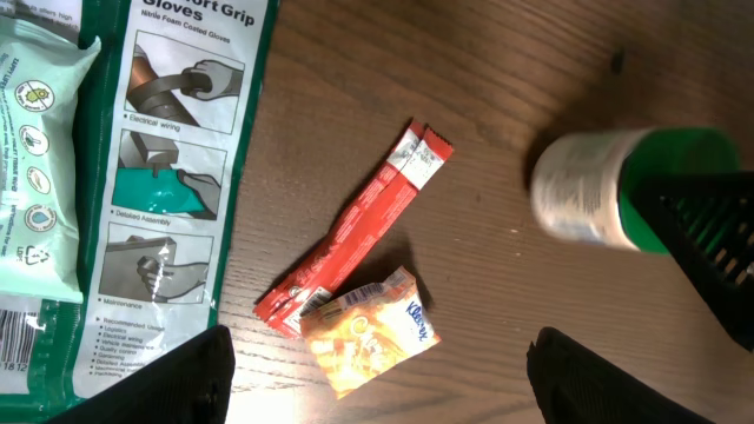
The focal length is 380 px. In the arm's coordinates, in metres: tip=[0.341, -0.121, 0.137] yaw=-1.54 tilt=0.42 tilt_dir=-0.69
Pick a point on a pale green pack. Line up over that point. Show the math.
Pale green pack: pixel (45, 65)
Where the gripper would land: (310, 233)
Gap right in the picture ≈ -0.111 m
Gap up in the picture ≈ 0.083 m
Picture right, in the arm's axes = (cos(yaw), sin(yaw)) = (cos(-1.54), sin(-1.54)) = (0.031, -1.000)
Picture up, in the arm's axes = (-sin(yaw), cos(yaw)) = (1.000, 0.031)
Move = gap right · picture right + gap up · picture up = -0.111 · (0.031, -1.000) + 0.083 · (1.000, 0.031) = (0.080, 0.114) m
New position = tip + move = (0.341, -0.121) + (0.080, 0.114) = (0.421, -0.007) m
Length of the move = √(0.080² + 0.114²) = 0.139 m
Already lined up (within 0.02 m)? 0.139 ≥ 0.02, so no
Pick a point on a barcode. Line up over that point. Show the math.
Barcode: pixel (17, 331)
Where the gripper would land: (310, 233)
Gap right in the picture ≈ -0.148 m
Gap up in the picture ≈ -0.041 m
Picture right, in the arm's axes = (cos(yaw), sin(yaw)) = (cos(-1.54), sin(-1.54)) = (0.031, -1.000)
Picture up, in the arm's axes = (-sin(yaw), cos(yaw)) = (1.000, 0.031)
Move = gap right · picture right + gap up · picture up = -0.148 · (0.031, -1.000) + (-0.041) · (1.000, 0.031) = (-0.046, 0.147) m
New position = tip + move = (0.341, -0.121) + (-0.046, 0.147) = (0.295, 0.026) m
Length of the move = √((-0.046)² + 0.147²) = 0.154 m
Already lined up (within 0.02 m)? 0.154 ≥ 0.02, so no
